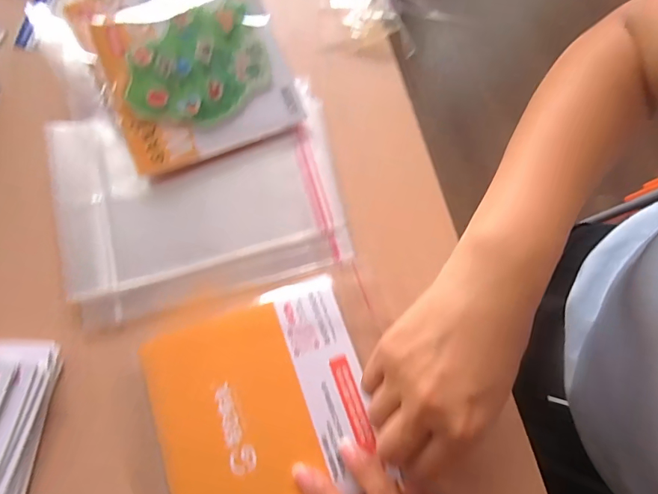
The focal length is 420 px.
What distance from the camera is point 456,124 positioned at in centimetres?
119.4

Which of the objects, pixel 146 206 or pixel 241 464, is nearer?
pixel 241 464

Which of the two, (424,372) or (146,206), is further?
(146,206)

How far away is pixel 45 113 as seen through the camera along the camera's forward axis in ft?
1.205

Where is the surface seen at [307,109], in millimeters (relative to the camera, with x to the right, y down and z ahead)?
(-16, -108, 336)

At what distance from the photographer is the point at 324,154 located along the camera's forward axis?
1.069ft

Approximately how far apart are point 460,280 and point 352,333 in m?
0.092

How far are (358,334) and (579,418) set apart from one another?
0.225 meters

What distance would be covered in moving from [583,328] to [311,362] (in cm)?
24.7

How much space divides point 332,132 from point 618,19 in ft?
0.668

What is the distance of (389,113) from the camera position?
0.340 m

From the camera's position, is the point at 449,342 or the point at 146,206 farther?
the point at 146,206

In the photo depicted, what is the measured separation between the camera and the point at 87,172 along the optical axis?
1.103 feet

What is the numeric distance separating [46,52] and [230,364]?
0.309 m

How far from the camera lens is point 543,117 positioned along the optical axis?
0.812ft

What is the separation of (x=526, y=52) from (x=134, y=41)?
3.872 feet

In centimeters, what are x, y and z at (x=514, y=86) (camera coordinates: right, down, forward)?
(53.6, -46.2, 118.4)

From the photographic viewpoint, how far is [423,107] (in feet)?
3.894

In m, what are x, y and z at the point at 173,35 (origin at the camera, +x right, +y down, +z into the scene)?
(-0.121, -0.165, 0.338)

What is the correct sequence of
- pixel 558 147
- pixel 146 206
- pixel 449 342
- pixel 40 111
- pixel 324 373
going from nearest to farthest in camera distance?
pixel 449 342 < pixel 558 147 < pixel 324 373 < pixel 146 206 < pixel 40 111

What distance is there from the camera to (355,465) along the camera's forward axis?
0.253 meters

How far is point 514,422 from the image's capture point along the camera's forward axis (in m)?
0.264

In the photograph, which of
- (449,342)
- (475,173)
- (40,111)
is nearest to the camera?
(449,342)
